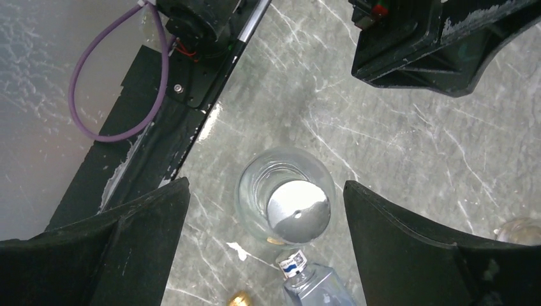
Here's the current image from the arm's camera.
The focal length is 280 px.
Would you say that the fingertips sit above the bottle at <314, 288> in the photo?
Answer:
Yes
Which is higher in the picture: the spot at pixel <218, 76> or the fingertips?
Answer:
The spot at pixel <218, 76>
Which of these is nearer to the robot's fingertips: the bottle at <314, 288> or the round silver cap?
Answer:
The round silver cap
